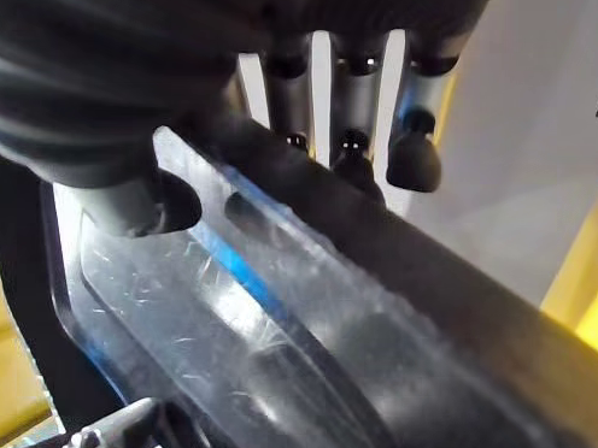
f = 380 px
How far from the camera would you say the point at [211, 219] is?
Roughly 5.6 inches.

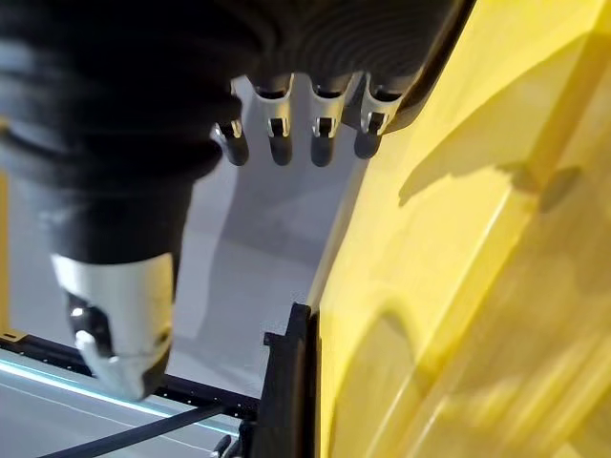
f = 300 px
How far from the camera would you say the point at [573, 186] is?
Roughly 3.3 inches.

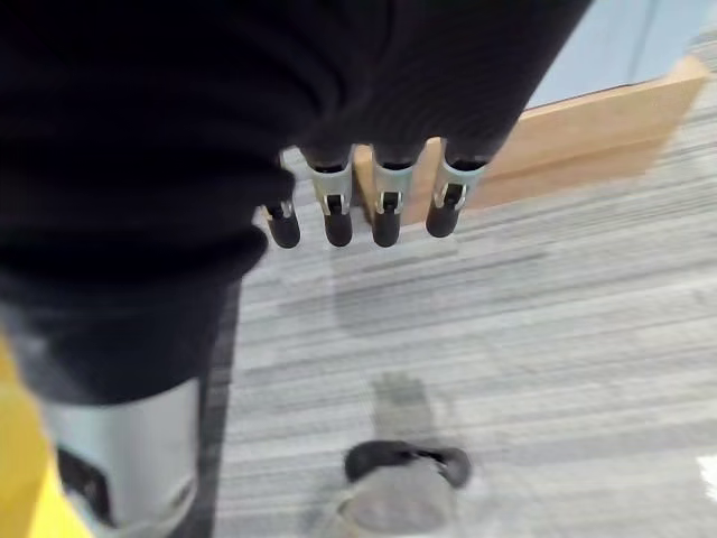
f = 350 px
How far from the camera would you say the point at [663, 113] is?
Roughly 19.6 inches.

